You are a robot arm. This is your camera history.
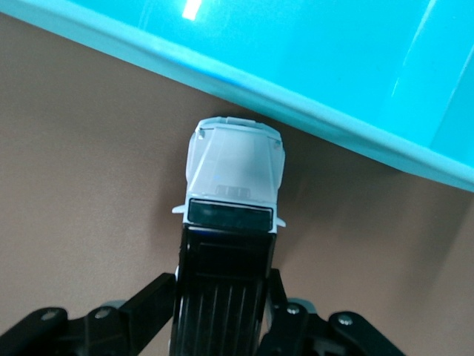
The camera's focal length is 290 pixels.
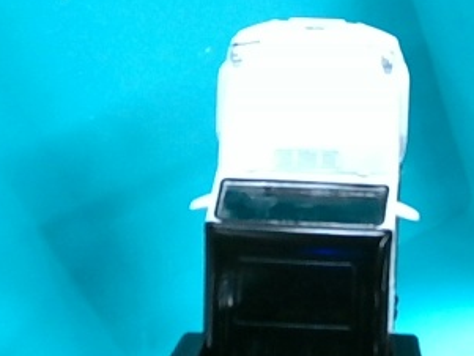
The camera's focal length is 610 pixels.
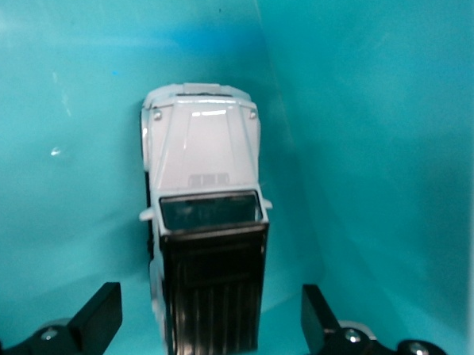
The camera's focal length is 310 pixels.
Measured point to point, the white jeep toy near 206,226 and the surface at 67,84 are 86 mm apart.
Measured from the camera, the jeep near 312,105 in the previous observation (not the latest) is 143 mm away.
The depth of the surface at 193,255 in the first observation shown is 127 mm.
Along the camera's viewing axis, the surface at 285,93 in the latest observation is 155 mm out.
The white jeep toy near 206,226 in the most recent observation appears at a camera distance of 114 mm.
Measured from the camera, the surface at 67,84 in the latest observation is 130 mm away.
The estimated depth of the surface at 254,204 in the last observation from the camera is 125 mm.
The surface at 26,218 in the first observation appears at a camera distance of 169 mm.
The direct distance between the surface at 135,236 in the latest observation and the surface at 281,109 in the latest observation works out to 104 mm.
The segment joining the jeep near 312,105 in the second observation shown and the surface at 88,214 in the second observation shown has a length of 201 mm.
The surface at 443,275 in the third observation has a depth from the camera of 110 mm.
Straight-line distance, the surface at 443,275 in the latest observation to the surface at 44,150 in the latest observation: 170 mm.
